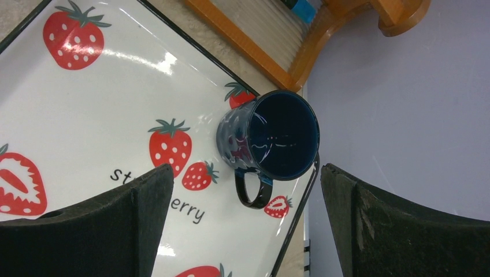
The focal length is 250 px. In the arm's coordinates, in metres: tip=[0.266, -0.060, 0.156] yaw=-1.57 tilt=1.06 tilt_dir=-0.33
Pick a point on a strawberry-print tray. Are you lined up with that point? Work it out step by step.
Strawberry-print tray: pixel (118, 93)
Spot straight below the gripper: (182, 165)
Offset right in the picture ≈ -0.066 m
Offset up in the picture ≈ 0.072 m
Picture right, in the arm's axes = (cos(yaw), sin(yaw)) = (cos(-1.57), sin(-1.57)) = (0.001, -1.000)
Picture up, in the arm's axes = (-sin(yaw), cos(yaw)) = (1.000, 0.001)
Move = offset right × picture right + offset up × picture up = -0.066 × (0.001, -1.000) + 0.072 × (1.000, 0.001) = (0.072, 0.066) m
Goal = tip + move = (0.266, -0.060) + (0.072, 0.066) = (0.338, 0.006) m
Distance to move = √(0.072² + 0.066²) = 0.098 m
Lined up (within 0.02 m)? 0.098 ≥ 0.02, so no
